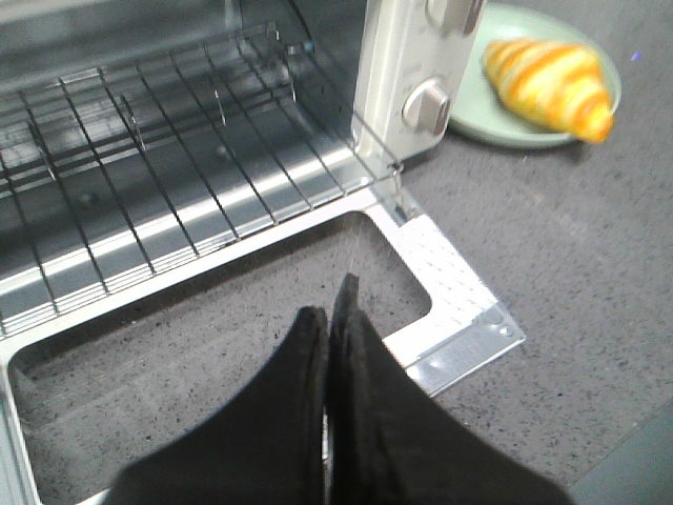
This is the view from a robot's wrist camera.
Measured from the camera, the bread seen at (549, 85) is 0.414 m away.
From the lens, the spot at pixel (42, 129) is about 0.389 m away.
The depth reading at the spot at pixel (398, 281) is 0.349 m.
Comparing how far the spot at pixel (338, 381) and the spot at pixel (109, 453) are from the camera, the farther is the spot at pixel (109, 453).
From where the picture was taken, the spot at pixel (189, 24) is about 0.430 m away.
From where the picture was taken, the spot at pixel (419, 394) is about 0.083 m away.
